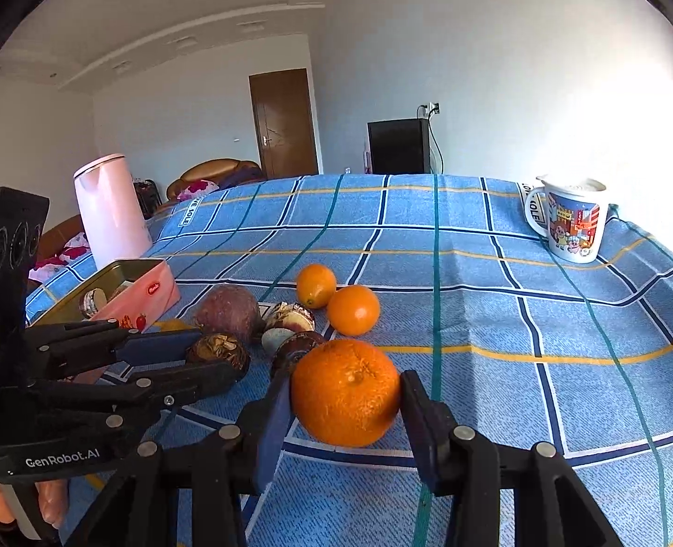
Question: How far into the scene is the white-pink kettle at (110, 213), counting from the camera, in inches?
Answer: 15.9 in.

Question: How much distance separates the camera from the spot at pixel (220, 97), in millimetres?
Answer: 3418 mm.

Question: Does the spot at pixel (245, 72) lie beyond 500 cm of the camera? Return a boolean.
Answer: False

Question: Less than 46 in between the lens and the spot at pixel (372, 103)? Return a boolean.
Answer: False

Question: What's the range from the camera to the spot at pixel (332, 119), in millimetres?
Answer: 3404 mm.

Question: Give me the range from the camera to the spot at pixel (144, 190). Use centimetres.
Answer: 330.0 cm.

